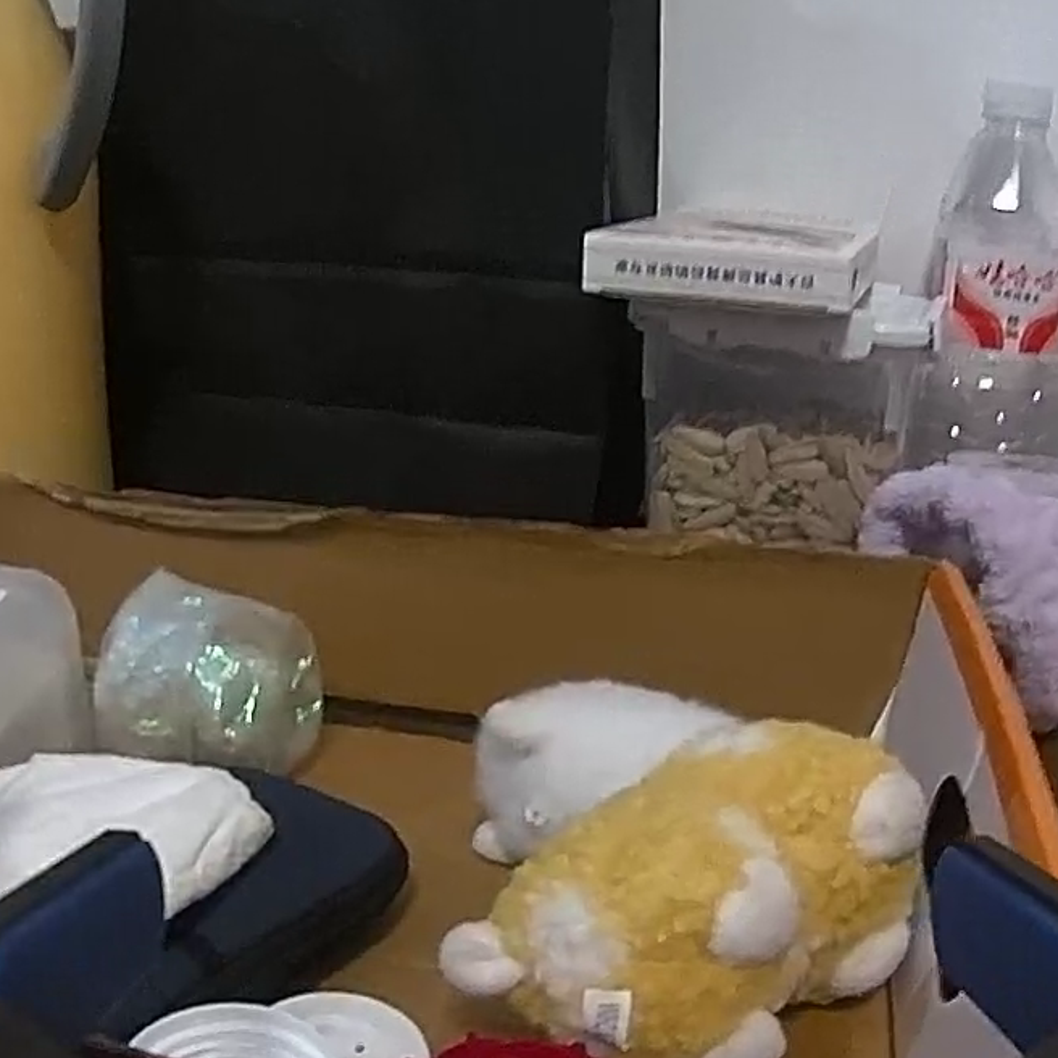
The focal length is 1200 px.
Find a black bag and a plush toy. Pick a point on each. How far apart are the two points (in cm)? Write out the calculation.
Black bag: pixel (384, 107), depth ≈ 47.5 cm
Plush toy: pixel (742, 886), depth ≈ 20.4 cm
Difference in the image plane ≈ 26.8 cm
Depth difference = 47.5 - 20.4 = 27.1 cm
Straight-line distance = sqrt(difference in the image plane^2 + depth difference^2) = sqrt(26.8^2 + 27.1^2) = 38.1 cm
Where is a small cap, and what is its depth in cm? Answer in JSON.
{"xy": [1002, 99], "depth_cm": 48.0}
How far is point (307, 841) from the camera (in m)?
0.270
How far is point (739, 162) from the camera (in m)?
0.549
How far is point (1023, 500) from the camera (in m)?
0.378
